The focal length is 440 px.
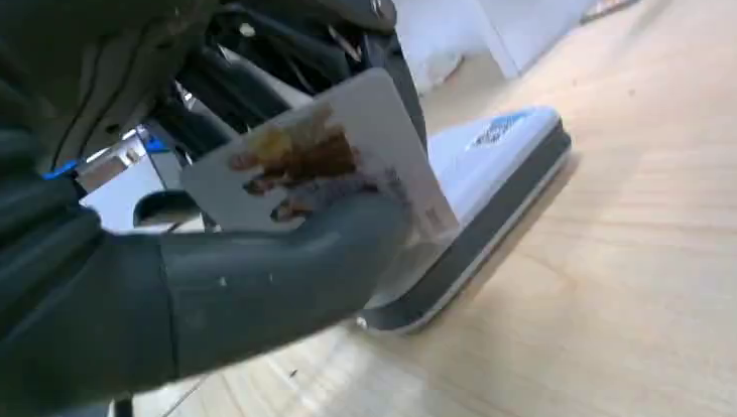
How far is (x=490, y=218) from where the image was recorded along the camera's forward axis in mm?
166

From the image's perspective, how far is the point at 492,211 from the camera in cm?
16.6

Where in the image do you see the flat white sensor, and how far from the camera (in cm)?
[491, 177], 16.8 cm

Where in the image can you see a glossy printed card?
(330, 163)

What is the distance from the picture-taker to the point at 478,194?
0.540ft

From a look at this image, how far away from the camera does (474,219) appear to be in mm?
162

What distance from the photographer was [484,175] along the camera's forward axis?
16.9cm

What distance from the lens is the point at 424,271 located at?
154mm

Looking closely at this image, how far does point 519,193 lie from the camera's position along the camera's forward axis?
0.17 m

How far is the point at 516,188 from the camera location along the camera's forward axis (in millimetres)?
172
